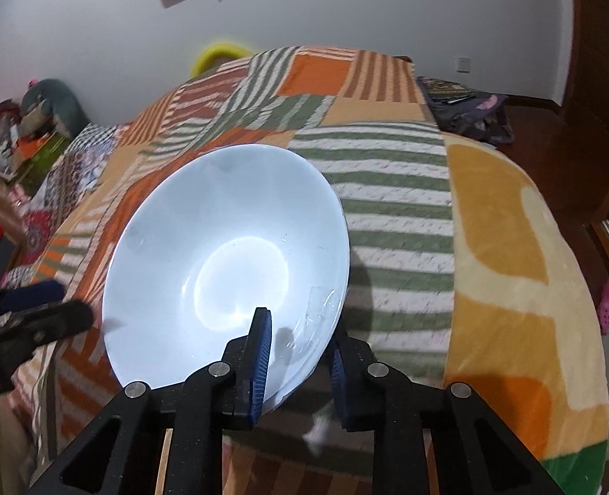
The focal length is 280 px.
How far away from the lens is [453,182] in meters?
0.189

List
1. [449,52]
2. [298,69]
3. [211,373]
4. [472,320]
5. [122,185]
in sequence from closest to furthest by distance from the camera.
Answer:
1. [211,373]
2. [472,320]
3. [122,185]
4. [298,69]
5. [449,52]

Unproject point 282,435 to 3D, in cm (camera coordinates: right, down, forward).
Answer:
(-1.1, 9.8, 11.9)

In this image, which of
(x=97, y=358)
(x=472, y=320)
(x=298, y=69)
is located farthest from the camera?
(x=298, y=69)

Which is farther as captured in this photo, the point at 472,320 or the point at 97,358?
the point at 97,358

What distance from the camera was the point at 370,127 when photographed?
24.2 centimetres

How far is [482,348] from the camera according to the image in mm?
120

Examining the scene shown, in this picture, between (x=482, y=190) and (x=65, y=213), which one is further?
(x=65, y=213)

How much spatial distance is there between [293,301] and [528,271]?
163 mm

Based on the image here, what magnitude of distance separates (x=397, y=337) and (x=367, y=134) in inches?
7.21

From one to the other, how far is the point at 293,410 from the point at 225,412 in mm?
75

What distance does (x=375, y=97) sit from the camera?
15.23 inches

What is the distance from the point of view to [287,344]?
0.443 feet

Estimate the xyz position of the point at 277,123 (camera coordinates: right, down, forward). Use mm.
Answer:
(-34, -159, 328)

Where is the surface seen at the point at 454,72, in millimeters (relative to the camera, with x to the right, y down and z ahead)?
(862, -992, 1164)

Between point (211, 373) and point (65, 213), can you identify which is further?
point (65, 213)

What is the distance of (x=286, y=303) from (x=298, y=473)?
9.5cm

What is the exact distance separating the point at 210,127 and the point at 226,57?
3.348ft

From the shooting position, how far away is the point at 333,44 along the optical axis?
1.092m

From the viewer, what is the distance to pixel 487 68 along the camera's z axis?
1094mm

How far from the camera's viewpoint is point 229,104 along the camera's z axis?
1.538ft

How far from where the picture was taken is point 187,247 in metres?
0.180

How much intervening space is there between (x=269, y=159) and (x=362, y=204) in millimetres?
73
